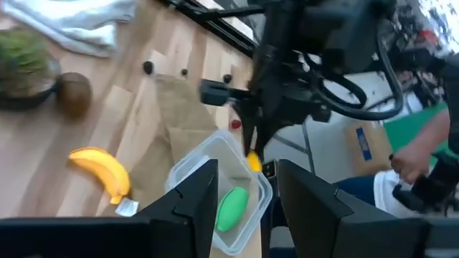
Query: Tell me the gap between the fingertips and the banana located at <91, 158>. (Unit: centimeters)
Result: I'd put it at 30.4 cm.
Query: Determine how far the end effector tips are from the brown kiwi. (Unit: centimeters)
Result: Looks like 33.8 cm.
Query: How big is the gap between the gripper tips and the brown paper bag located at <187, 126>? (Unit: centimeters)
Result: approx 39.9 cm
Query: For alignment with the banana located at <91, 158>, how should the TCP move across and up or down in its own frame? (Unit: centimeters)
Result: Shift 21.0 cm left and 9.3 cm down.
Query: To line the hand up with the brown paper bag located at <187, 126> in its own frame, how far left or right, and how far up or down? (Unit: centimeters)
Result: Move 10.4 cm left and 10.4 cm down.
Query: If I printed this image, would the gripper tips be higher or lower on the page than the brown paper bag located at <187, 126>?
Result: In the image, the gripper tips appear lower than the brown paper bag located at <187, 126>.
